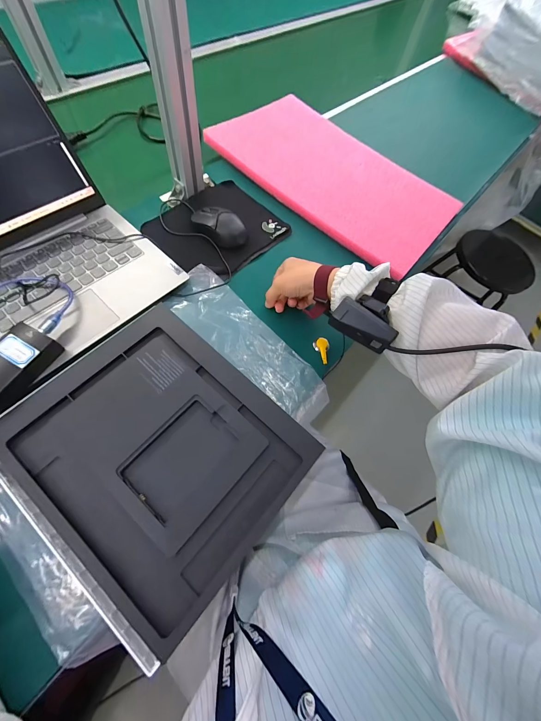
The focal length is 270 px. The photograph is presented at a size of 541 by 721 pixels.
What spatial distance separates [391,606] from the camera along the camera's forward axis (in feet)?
0.633

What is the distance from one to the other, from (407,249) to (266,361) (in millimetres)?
351

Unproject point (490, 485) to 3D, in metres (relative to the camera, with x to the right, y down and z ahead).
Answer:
(0.158, 0.090, 0.193)

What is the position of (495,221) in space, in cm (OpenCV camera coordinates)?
(87.1, -53.8, 103.6)

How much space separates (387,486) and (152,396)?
1102 millimetres

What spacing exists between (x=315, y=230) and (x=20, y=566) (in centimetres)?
61.8

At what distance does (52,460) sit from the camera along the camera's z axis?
296mm

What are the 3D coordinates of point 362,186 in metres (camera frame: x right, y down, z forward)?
(0.194, -0.366, 0.565)

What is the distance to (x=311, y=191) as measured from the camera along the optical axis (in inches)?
21.16

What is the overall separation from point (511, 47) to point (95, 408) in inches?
61.53

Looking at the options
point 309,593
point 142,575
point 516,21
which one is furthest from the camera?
point 516,21

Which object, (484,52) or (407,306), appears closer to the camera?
(407,306)

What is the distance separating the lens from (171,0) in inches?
11.90

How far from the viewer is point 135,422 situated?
312mm

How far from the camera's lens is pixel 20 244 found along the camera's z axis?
405 millimetres

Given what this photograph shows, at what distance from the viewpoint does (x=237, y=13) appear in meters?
1.148

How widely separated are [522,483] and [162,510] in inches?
12.32

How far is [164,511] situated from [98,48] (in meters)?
1.176

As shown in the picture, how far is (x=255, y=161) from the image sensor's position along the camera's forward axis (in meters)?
0.542

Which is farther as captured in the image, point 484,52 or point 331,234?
point 484,52

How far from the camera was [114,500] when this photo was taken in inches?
11.09

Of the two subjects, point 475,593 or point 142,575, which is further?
point 142,575

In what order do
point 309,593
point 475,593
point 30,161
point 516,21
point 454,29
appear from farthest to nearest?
1. point 454,29
2. point 516,21
3. point 30,161
4. point 309,593
5. point 475,593
